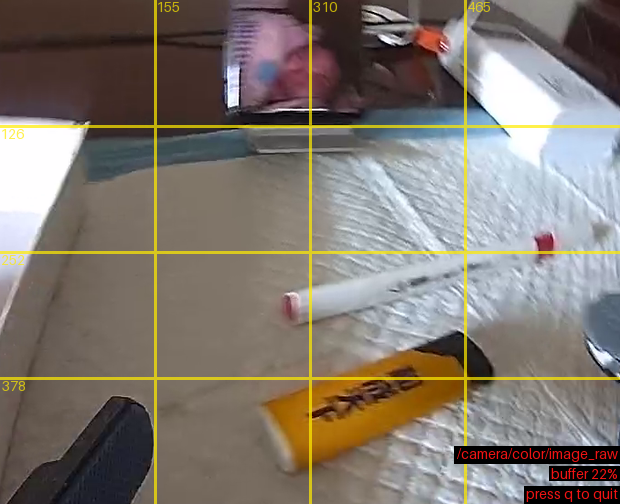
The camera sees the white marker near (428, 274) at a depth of 21.7 cm.
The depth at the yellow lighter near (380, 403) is 16.4 cm.
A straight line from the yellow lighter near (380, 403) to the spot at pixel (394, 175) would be 14.9 cm long.
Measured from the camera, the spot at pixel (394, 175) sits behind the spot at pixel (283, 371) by 10.1 cm.
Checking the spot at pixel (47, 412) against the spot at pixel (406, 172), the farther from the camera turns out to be the spot at pixel (406, 172).
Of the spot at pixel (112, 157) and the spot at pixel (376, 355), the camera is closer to the spot at pixel (376, 355).
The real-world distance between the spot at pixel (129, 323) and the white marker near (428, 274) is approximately 11.4 cm.
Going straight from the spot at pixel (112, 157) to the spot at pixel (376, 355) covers 16.4 cm.
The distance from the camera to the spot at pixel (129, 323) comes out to 19.0 cm.
